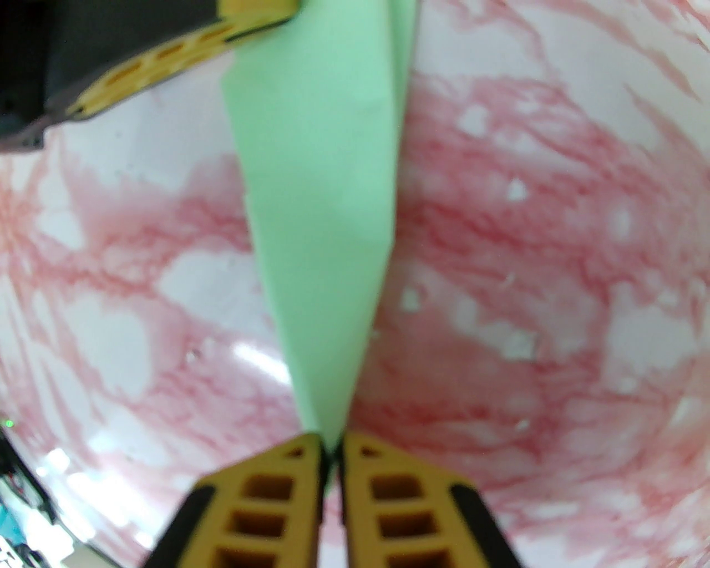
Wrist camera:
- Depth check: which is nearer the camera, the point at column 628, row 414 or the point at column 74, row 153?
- the point at column 628, row 414
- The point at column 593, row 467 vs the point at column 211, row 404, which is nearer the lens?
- the point at column 593, row 467
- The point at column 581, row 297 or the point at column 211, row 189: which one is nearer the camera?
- the point at column 581, row 297
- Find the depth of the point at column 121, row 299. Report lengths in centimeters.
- 11.6 centimetres
